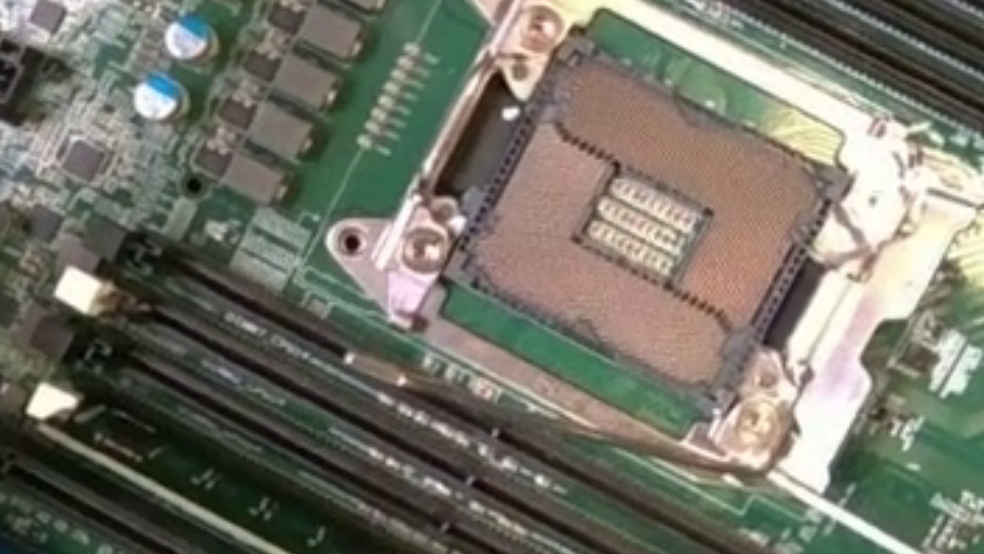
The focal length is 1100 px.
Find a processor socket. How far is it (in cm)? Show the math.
Position in the image: (641, 211)
Edge pixels: (445, 121), (868, 350)
Size in pixels = sqrt((868 - 445)^2 + (350 - 121)^2) = 481 px
True size: about 8.7 cm
Depth = focal length * true size / size in pixels = 1100 * 8.7 / 481 = 19.9 cm
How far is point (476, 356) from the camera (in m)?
0.211
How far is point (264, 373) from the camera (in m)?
0.209
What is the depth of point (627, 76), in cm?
20.6
